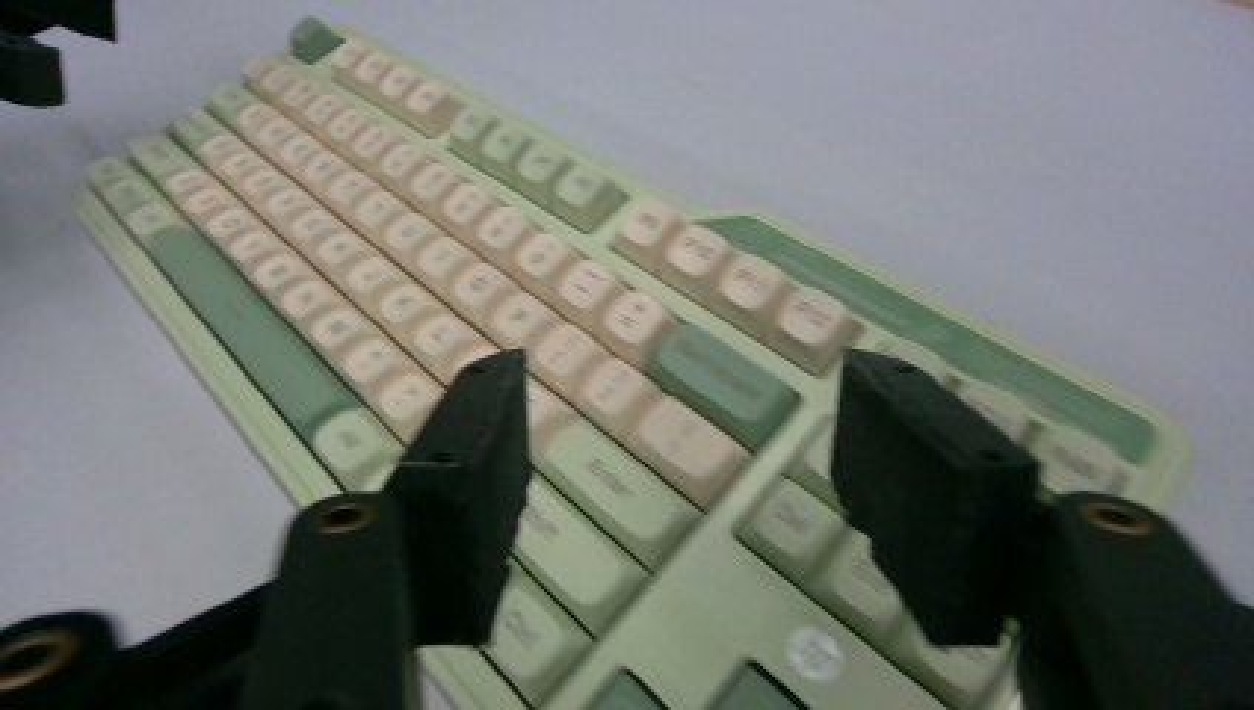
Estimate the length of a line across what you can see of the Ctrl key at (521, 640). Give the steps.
Physical size ≈ 1.6 cm
Opposite edges: (497, 665), (553, 608)
Size in pixels = √((553 - 497)² + (665 - 608)²) = 80 px
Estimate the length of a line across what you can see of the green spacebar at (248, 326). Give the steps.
Physical size ≈ 1.8 cm
Opposite edges: (226, 346), (271, 307)
Size in pixels = √((271 - 226)² + (346 - 307)²) = 60 px
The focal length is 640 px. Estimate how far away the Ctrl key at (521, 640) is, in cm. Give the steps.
Distance from the camera = focal length × physical size / size in pixels = 640 × 1.6 / 80 = 12.8 cm
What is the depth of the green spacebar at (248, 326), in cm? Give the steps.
Distance from the camera = focal length × physical size / size in pixels = 640 × 1.8 / 60 = 19.2 cm
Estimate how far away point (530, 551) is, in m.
0.15
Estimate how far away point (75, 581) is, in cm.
18.7
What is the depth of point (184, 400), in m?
0.22
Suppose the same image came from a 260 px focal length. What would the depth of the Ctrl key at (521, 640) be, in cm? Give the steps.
Distance from the camera = focal length × physical size / size in pixels = 260 × 1.6 / 80 = 5.2 cm
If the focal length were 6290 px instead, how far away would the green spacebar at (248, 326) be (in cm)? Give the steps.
Distance from the camera = focal length × physical size / size in pixels = 6290 × 1.8 / 60 = 188.7 cm
